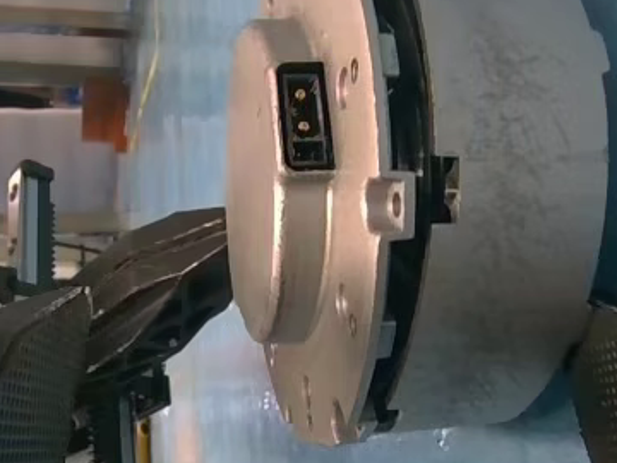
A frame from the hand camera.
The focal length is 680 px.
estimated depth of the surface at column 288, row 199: 9.4 cm
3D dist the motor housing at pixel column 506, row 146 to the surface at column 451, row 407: 3.9 cm
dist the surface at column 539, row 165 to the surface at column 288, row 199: 3.2 cm
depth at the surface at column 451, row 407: 9.9 cm
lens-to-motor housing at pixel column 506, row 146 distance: 8.4 cm
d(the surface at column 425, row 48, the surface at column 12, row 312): 6.2 cm
